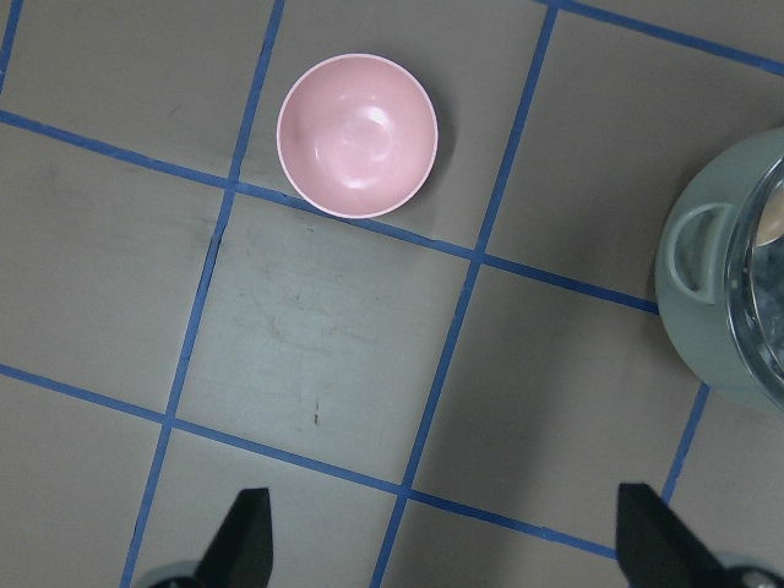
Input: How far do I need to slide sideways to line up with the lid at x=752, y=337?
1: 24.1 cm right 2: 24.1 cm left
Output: 1
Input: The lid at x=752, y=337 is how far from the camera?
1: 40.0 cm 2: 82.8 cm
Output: 1
